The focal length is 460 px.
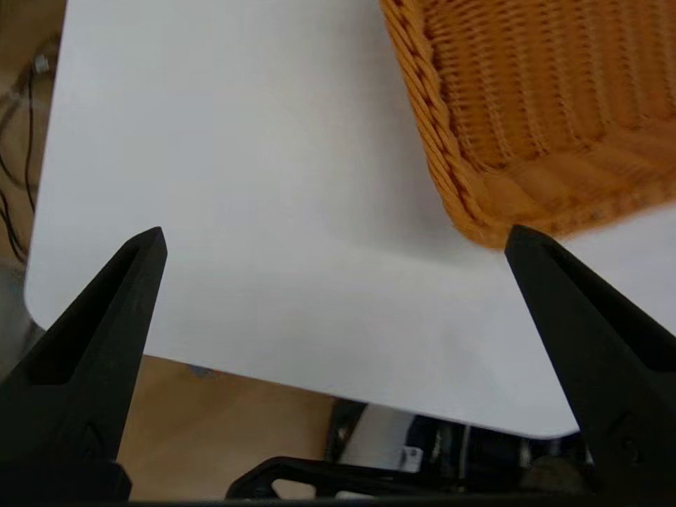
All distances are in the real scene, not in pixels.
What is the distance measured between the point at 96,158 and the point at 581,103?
341 millimetres

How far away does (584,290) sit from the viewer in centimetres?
9.9

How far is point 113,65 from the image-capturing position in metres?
0.31

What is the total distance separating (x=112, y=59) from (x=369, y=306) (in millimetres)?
254

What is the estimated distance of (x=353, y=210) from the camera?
1.062ft

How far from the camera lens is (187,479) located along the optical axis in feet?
3.49

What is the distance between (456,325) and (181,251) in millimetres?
206

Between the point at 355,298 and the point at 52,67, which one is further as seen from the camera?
the point at 52,67

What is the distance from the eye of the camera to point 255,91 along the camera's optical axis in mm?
316

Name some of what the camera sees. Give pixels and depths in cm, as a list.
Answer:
- orange-tan basket [557,105]: 31.7 cm

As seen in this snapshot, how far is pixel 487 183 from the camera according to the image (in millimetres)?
304

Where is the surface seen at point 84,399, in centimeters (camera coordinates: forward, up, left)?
(7.1, -2.4, 4.1)

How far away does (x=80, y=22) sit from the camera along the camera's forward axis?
311mm

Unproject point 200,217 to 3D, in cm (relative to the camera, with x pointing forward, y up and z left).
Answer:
(32.2, 2.6, 10.0)

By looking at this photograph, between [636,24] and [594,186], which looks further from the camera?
[636,24]

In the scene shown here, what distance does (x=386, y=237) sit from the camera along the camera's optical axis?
325mm

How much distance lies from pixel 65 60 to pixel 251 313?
0.741 ft

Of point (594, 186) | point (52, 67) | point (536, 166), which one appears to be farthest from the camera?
point (52, 67)
